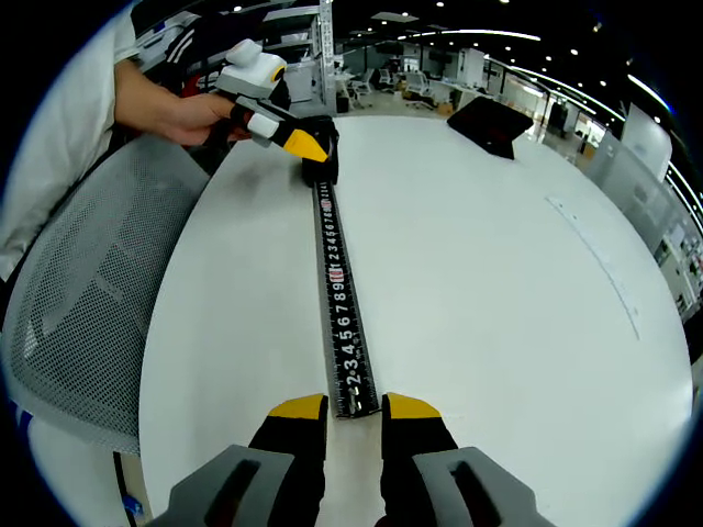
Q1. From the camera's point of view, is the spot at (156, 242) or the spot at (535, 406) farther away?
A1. spot at (156, 242)

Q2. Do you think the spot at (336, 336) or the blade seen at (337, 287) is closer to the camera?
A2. spot at (336, 336)

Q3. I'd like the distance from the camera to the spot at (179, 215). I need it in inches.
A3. 10.7

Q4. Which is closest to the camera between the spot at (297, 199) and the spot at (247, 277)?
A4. spot at (247, 277)

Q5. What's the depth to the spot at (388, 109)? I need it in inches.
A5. 115.3

